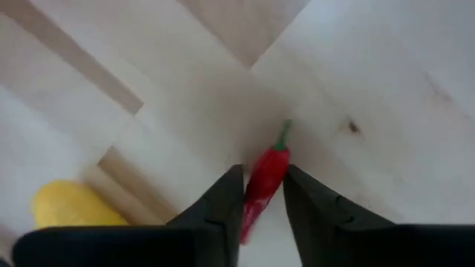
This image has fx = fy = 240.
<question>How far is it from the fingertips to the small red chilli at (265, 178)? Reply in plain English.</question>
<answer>The straight-line distance between the gripper tips and the small red chilli at (265, 178) is 1.1 centimetres.</answer>
